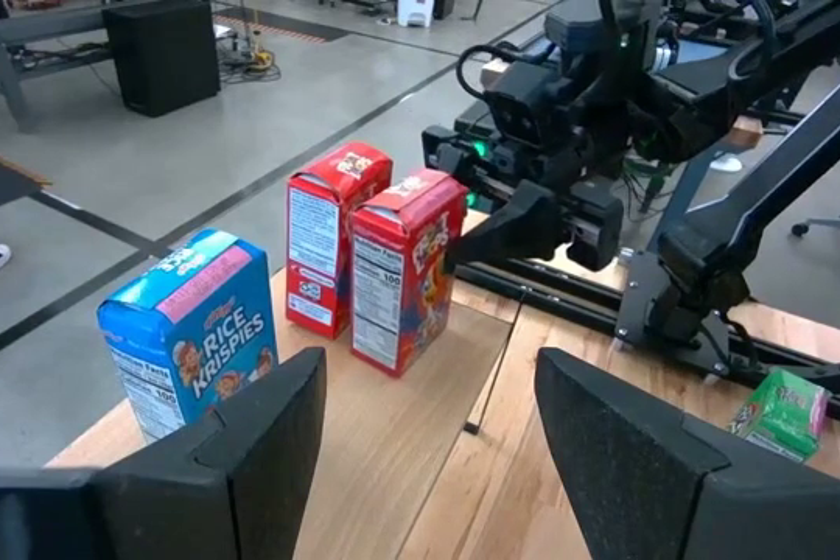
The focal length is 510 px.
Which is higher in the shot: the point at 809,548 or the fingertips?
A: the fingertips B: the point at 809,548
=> A
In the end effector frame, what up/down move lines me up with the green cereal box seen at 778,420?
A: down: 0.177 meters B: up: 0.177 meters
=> A
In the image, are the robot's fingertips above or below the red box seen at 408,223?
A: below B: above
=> A
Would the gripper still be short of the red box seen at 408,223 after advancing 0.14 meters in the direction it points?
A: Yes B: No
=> A
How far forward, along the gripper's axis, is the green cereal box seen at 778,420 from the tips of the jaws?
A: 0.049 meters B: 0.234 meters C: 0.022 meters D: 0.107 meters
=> B
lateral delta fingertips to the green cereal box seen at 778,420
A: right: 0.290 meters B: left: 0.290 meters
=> A
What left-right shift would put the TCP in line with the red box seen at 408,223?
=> left: 0.002 meters
